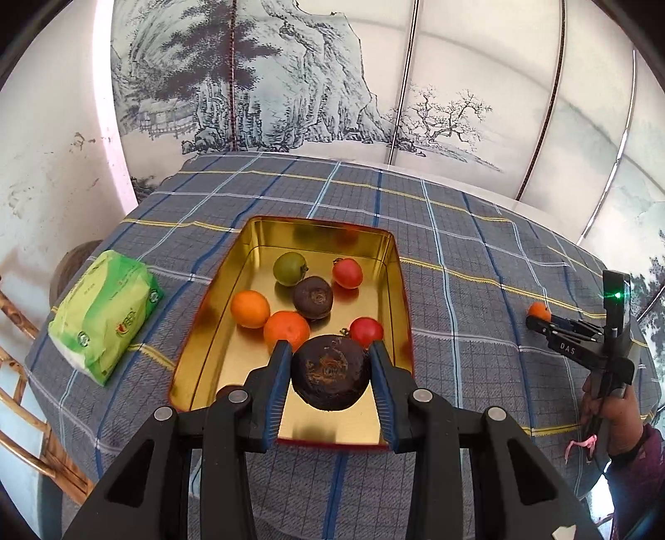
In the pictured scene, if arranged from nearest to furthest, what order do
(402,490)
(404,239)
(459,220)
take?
(402,490), (404,239), (459,220)

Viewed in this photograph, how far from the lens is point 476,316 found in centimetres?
27.9

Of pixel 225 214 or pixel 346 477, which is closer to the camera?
pixel 346 477

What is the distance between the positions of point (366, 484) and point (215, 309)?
0.201 m

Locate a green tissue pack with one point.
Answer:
[104, 316]

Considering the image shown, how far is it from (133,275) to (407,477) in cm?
32.0

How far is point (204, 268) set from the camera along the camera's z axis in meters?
0.289

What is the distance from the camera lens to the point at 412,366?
179 millimetres

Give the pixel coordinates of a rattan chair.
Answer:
(16, 399)

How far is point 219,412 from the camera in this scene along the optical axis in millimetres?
65

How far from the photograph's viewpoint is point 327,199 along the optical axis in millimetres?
439

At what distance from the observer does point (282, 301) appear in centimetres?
27.2

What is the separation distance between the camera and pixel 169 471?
42mm

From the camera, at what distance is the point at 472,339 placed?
25.5 centimetres

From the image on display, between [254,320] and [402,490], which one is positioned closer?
[402,490]

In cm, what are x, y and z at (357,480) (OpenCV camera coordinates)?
(2.0, 15.3, 15.4)

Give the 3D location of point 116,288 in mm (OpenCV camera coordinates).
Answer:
(-218, 7, 193)

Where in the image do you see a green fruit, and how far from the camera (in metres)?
(290, 269), 0.265 metres

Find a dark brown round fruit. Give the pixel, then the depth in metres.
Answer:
(331, 373), 0.096 metres

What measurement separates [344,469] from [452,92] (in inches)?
33.81

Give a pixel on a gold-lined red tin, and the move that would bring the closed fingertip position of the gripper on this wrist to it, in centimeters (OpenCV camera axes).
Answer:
[195, 337], offset (-11.0, 1.0, 5.5)

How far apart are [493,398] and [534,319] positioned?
13.3 cm
